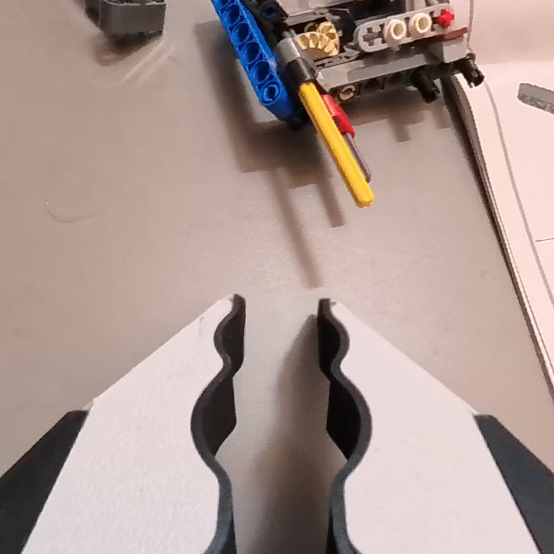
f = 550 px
Q1. Less than 70 mm between the lens and the spot at pixel x=251, y=198? (yes/no)
A1. no

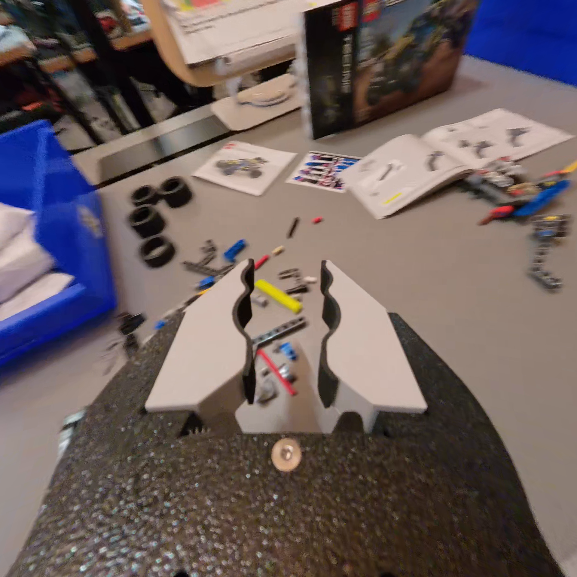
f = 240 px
Q2. Less than 800 mm between the lens and the spot at pixel x=212, y=96? (yes/no)
A2. no

